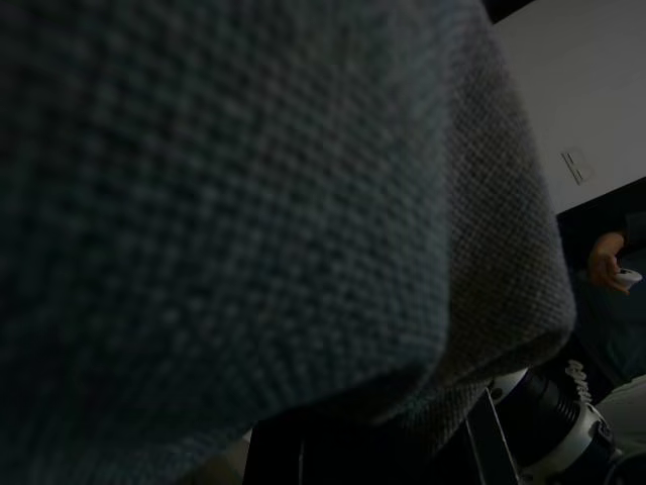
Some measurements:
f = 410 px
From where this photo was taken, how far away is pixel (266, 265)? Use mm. 60 millimetres
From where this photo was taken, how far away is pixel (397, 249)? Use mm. 69 millimetres
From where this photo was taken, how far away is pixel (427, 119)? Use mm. 70 millimetres
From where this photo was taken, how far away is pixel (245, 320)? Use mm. 61 millimetres
